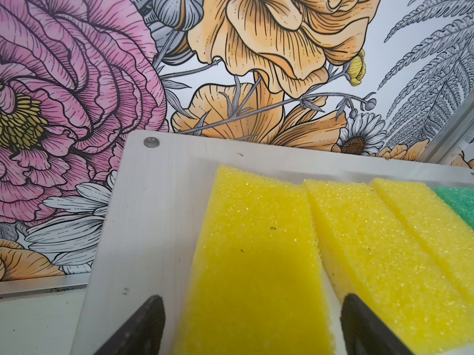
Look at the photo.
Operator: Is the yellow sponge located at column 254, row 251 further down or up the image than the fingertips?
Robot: up
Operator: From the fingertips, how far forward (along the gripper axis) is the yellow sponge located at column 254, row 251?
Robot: 3 centimetres
